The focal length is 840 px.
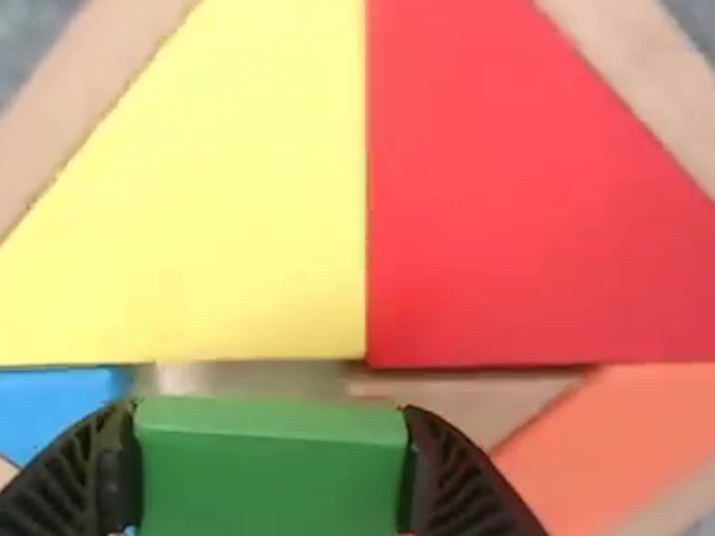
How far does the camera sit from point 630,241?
4.68 inches

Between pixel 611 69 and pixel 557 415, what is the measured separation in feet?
0.171

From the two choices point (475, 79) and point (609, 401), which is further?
point (609, 401)

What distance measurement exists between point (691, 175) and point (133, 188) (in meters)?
0.075

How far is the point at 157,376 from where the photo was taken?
0.430 feet

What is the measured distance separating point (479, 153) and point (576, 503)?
0.207 feet

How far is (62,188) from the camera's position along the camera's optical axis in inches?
4.42

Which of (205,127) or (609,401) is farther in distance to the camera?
(609,401)

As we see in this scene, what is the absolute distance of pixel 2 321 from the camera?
120mm

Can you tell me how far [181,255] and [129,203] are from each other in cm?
1.0

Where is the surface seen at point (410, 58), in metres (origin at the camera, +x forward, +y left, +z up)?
(0.107, -0.007, 0.026)

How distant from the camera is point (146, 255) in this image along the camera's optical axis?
0.383ft

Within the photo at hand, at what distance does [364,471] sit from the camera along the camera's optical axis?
0.368 ft

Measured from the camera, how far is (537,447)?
0.438ft

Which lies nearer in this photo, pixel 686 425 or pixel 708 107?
pixel 708 107

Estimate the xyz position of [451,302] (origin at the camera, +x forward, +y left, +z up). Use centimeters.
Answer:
(12.1, -1.3, -0.5)

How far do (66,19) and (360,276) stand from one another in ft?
0.175

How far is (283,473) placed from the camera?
0.112 metres

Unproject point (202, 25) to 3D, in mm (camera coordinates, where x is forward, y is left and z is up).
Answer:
(105, 20, 30)

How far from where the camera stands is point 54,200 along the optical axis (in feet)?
0.370

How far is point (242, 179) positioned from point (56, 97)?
26 millimetres
